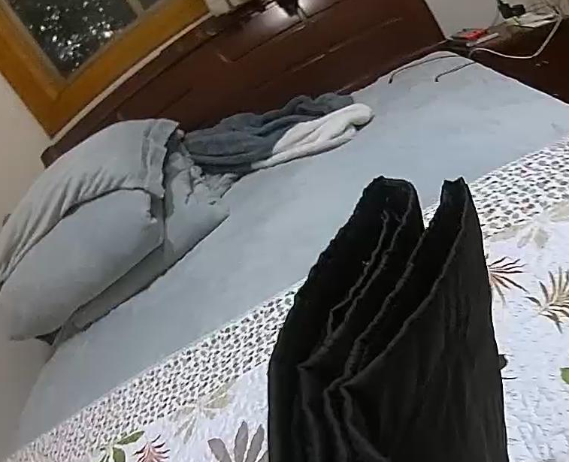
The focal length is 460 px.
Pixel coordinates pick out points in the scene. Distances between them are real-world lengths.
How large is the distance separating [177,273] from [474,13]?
1.783 m

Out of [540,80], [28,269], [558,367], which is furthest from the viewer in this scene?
[540,80]

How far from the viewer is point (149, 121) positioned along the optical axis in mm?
1487

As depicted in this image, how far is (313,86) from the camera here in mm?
1927

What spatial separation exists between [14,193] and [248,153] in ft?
4.428

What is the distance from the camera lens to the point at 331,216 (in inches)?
38.34

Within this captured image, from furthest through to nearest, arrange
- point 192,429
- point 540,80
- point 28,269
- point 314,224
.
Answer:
point 540,80
point 28,269
point 314,224
point 192,429

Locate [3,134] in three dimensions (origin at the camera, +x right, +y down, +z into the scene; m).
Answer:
(-1.399, -0.576, 1.995)

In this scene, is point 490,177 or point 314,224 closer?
point 490,177

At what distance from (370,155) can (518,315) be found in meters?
0.743

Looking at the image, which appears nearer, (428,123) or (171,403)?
(171,403)

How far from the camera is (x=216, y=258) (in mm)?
1167

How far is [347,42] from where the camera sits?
1.877 m

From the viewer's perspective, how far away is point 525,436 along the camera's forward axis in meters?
0.321

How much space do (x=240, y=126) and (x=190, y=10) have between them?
0.713 m

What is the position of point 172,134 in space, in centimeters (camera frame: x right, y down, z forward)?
(-38.2, -34.3, 154.6)

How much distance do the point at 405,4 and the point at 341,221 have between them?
139.5 cm

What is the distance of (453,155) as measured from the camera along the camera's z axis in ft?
2.936

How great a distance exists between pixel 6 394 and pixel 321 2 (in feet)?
7.172

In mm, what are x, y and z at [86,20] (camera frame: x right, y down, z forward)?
(-965, -1086, 1960)

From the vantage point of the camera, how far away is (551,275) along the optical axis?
18.47 inches

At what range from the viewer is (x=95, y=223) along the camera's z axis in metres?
1.240

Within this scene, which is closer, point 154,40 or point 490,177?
point 490,177
